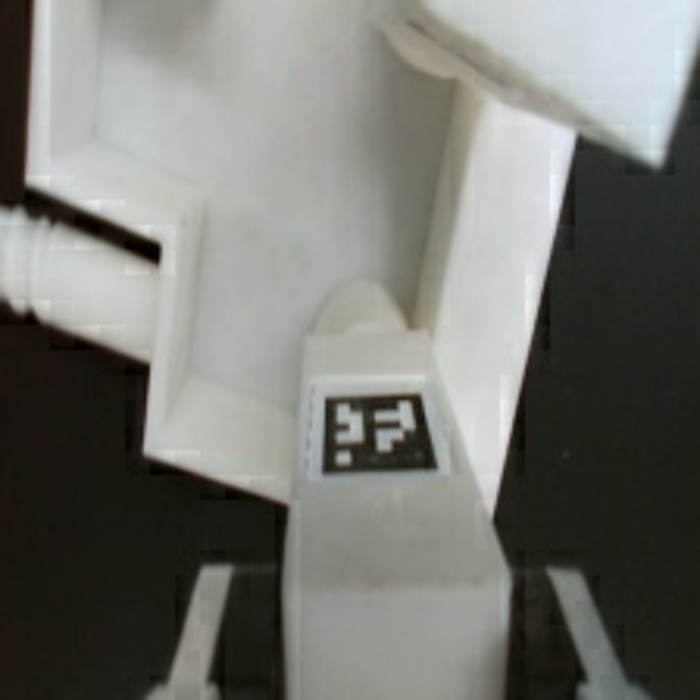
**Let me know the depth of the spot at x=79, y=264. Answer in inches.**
5.0

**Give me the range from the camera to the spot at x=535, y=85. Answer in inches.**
2.4

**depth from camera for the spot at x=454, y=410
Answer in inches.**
5.1

